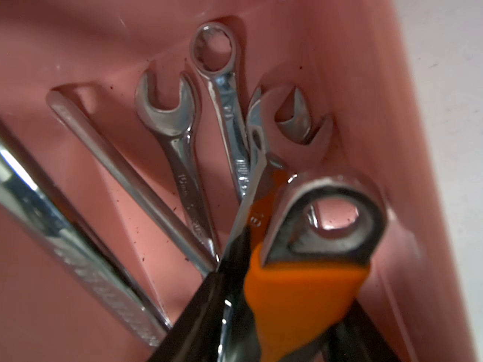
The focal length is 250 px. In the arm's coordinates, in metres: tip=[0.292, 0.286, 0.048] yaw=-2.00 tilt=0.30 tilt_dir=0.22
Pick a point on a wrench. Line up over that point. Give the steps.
Wrench: pixel (304, 281)
Spot straight below the gripper: (269, 286)
Offset right in the image ≈ 0.013 m
Offset up in the image ≈ 0.026 m
Image right, in the arm's axes = (cos(yaw), sin(yaw)) = (cos(-2.00), sin(-2.00)) = (-0.416, -0.909)
Image up, in the arm's axes = (-sin(yaw), cos(yaw)) = (0.909, -0.416)
Move = offset right * image right + offset up * image up = 0.013 * (-0.416, -0.909) + 0.026 * (0.909, -0.416) = (0.018, -0.023) m
New position = tip + move = (0.292, 0.286) + (0.018, -0.023) = (0.310, 0.263) m
Distance to move = sqrt(0.018^2 + (-0.023)^2) = 0.029 m
Lined up to begin with (within 0.02 m)? 0.029 >= 0.02, so no
